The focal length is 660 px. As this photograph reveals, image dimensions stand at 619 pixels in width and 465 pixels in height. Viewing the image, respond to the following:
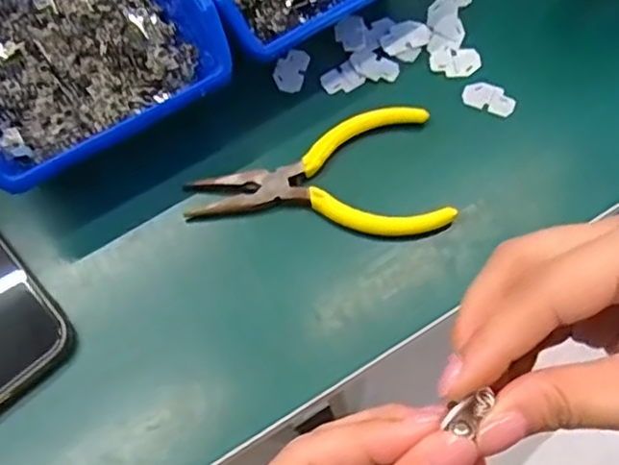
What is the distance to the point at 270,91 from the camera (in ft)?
1.127

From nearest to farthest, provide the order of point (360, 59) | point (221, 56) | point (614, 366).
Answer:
point (614, 366)
point (221, 56)
point (360, 59)

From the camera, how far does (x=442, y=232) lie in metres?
0.309

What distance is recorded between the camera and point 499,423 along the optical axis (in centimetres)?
19.6

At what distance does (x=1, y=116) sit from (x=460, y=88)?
0.228 metres

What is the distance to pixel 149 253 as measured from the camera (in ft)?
1.015

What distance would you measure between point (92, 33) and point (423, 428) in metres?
0.246

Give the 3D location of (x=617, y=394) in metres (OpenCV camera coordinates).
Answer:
(0.088, 0.046, 0.188)

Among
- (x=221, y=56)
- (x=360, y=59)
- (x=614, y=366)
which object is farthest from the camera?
(x=360, y=59)

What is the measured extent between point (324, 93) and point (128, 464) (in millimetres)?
201

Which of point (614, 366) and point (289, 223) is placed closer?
point (614, 366)

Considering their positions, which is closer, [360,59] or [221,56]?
[221,56]

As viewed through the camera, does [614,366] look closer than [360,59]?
Yes

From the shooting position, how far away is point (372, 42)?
1.154ft

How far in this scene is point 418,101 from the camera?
34.3cm

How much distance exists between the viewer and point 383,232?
30.7 cm

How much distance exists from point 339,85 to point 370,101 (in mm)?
18

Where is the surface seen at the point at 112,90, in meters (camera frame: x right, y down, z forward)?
(-0.095, -0.069, 0.318)

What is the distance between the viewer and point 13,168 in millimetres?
303

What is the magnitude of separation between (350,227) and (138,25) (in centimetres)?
14.5

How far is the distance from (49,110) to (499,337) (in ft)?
0.761

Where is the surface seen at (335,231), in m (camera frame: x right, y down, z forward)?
(0.012, -0.001, 0.307)

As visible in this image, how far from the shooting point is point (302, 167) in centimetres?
31.7
